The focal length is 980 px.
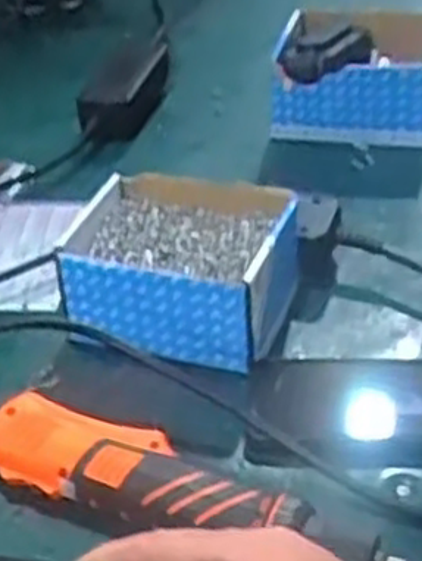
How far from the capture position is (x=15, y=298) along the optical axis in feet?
2.386

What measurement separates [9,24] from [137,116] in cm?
23.5

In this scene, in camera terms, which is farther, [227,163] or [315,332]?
[227,163]

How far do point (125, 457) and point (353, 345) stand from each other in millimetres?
194

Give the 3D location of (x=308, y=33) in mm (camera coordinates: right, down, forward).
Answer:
(79, -201, 841)

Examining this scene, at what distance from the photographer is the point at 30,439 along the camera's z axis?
0.543m

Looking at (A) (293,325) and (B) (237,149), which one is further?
(B) (237,149)

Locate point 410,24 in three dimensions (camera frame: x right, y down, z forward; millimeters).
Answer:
(171, -218, 886)

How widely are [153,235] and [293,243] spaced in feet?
0.314

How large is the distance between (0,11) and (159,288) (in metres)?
0.587

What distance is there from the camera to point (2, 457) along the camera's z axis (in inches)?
21.46

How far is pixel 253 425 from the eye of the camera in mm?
549

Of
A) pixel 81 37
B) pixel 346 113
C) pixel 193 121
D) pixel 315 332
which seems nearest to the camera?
pixel 315 332

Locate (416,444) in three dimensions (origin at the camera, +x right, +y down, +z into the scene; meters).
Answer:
(0.115, 0.092, 0.550)

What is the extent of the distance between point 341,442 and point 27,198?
0.421 m

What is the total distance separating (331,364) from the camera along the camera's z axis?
2.016 ft

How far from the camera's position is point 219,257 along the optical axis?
0.644 m

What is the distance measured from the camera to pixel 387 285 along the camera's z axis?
0.693 metres

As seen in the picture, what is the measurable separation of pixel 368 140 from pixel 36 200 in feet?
0.939

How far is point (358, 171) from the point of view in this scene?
32.27 inches

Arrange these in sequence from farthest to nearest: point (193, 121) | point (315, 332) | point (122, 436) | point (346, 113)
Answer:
point (193, 121) → point (346, 113) → point (315, 332) → point (122, 436)

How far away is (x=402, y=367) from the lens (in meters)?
0.603

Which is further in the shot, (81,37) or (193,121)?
(81,37)
